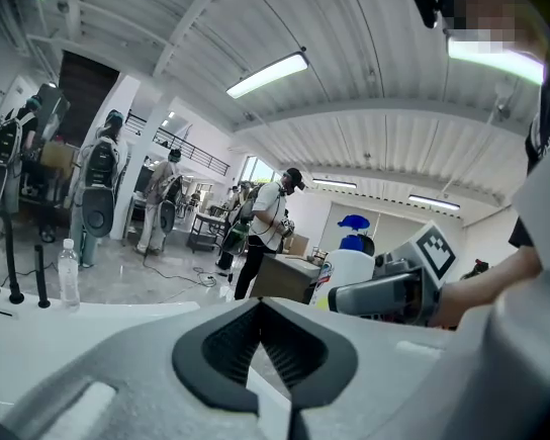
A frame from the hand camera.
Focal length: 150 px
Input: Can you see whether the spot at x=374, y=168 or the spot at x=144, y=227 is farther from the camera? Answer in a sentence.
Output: The spot at x=374, y=168 is farther.
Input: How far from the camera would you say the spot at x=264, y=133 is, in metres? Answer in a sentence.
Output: It's roughly 3.13 m from the lens.
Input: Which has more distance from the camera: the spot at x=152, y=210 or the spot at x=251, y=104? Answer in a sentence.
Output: The spot at x=251, y=104 is further.
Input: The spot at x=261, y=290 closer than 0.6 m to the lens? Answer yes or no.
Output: no
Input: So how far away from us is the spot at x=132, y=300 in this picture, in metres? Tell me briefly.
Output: Looks like 0.94 m.
